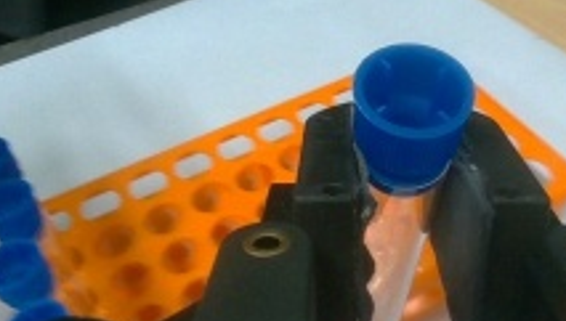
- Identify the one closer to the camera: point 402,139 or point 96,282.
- point 402,139
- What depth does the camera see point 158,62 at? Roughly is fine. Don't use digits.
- forty-two centimetres
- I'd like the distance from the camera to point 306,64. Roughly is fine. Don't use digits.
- forty centimetres
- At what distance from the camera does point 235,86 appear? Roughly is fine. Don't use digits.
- thirty-nine centimetres
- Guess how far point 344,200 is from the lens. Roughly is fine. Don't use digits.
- seven centimetres
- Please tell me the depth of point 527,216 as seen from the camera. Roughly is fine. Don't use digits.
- seven centimetres
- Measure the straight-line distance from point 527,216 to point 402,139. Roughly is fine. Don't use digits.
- two centimetres
